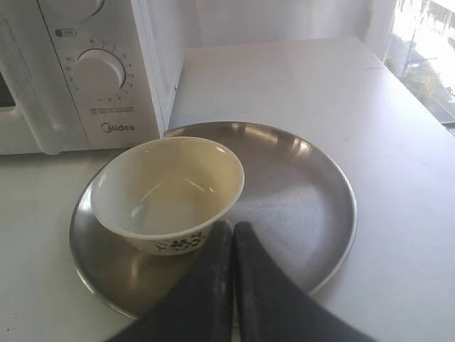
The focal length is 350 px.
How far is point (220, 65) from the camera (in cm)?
67.1
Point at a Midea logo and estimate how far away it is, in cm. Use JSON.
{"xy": [106, 127], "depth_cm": 40.5}
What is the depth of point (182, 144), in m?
0.364
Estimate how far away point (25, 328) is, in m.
0.270
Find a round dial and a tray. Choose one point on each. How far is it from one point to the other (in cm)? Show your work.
Round dial: at (98, 70), depth ≈ 34.4 cm
Tray: at (297, 201), depth ≈ 35.7 cm
Gap in the image plane ≈ 23.5 cm
Depth gap = 35.7 - 34.4 = 1.3 cm
Distance = sqrt(gap in the image plane^2 + depth gap^2) = sqrt(23.5^2 + 1.3^2) = 23.5 cm
